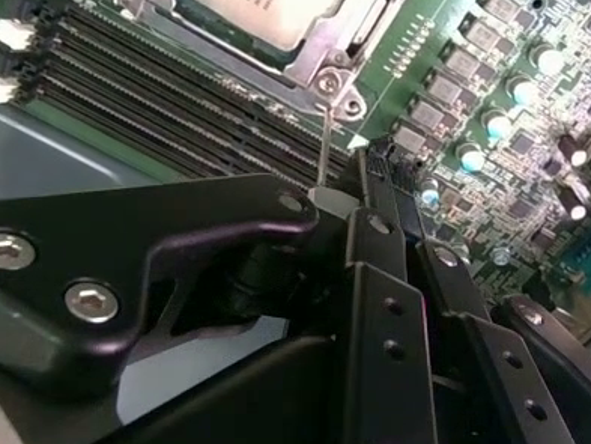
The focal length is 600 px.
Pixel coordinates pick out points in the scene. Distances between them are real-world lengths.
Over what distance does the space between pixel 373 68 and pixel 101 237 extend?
13.8 centimetres

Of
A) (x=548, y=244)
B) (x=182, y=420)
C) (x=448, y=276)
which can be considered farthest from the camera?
(x=548, y=244)

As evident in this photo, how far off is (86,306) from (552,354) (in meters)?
0.082

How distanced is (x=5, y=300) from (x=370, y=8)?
0.489ft

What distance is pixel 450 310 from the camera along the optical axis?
108mm

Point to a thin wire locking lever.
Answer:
(327, 148)

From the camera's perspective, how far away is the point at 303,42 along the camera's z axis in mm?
191

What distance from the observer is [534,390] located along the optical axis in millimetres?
89

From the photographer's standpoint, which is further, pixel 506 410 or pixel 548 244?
pixel 548 244

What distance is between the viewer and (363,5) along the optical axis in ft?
0.603

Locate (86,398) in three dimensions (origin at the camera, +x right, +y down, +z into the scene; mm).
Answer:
(-25, 21, 74)

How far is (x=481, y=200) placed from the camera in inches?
8.70

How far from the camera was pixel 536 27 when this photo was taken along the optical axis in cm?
18.8

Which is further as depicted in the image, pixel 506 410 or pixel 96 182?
pixel 96 182

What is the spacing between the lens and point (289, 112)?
21.1 centimetres

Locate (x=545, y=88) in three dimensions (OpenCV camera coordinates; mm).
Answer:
(85, -46, 197)

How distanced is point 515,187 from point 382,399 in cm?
16.3

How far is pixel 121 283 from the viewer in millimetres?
79
